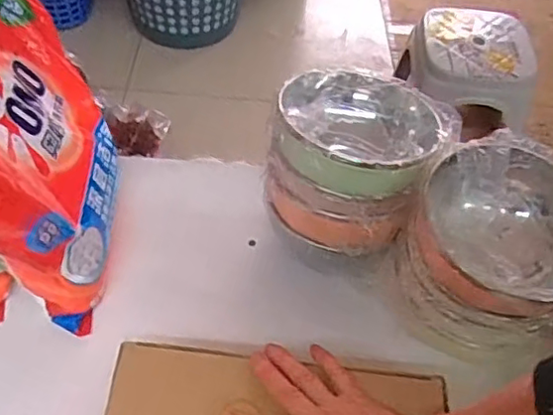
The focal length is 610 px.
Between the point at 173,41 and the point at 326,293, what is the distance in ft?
4.07

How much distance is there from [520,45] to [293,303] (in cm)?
97.8

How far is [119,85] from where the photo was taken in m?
1.58

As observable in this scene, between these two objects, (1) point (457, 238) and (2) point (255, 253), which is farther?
(2) point (255, 253)

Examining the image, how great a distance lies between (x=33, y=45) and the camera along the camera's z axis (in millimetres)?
630

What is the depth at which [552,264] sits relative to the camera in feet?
1.73

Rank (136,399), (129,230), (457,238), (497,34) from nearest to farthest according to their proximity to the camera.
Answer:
1. (136,399)
2. (457,238)
3. (129,230)
4. (497,34)

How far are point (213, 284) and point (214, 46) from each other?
50.80 inches

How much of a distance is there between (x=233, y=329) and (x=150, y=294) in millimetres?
99

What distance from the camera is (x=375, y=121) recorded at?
647 millimetres

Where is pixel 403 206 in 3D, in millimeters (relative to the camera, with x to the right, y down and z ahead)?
(121, -1, 577)

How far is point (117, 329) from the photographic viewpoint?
645 mm

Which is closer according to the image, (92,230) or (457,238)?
(457,238)

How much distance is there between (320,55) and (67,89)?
1284 millimetres

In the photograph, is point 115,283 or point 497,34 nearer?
point 115,283

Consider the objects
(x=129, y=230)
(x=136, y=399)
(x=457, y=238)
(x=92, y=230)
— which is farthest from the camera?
(x=129, y=230)

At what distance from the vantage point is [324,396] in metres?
0.48

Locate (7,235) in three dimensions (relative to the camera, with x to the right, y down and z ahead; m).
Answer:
(-0.236, 0.025, 0.534)

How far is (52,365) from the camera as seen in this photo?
0.64 m

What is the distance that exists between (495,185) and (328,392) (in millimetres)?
252

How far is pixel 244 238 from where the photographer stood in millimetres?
736

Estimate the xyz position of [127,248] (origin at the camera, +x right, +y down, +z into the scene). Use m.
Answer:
(-0.169, 0.047, 0.689)

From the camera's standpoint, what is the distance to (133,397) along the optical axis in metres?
0.48
